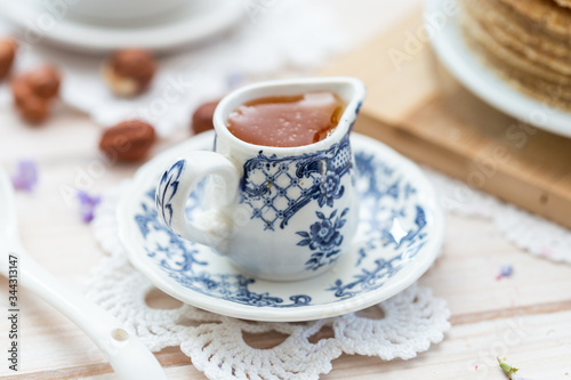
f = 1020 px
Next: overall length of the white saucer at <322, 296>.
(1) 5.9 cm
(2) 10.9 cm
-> (2)
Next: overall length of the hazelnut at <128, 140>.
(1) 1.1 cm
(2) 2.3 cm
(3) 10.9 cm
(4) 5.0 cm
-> (2)
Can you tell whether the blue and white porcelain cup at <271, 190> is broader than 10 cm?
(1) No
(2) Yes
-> (1)
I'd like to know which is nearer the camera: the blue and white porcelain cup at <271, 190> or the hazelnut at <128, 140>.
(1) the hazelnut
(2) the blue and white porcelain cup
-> (2)
